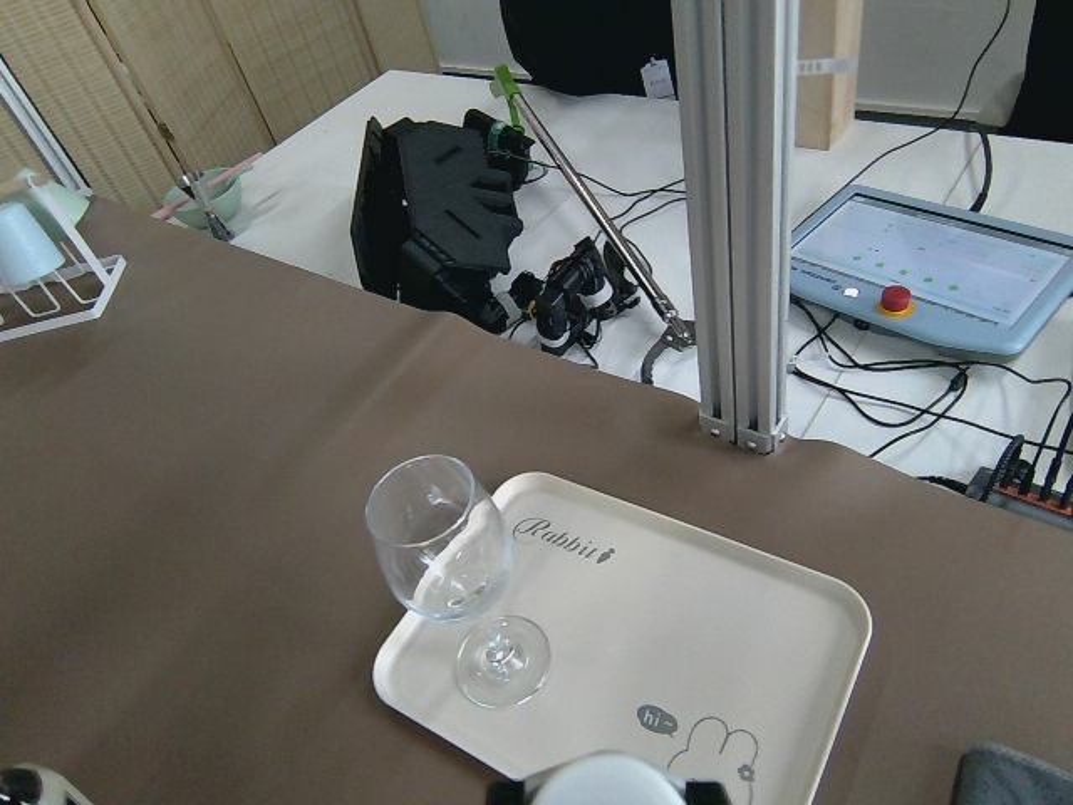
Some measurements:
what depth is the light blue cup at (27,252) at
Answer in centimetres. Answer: 95.8 cm
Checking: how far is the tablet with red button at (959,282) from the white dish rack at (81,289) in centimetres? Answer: 112.1 cm
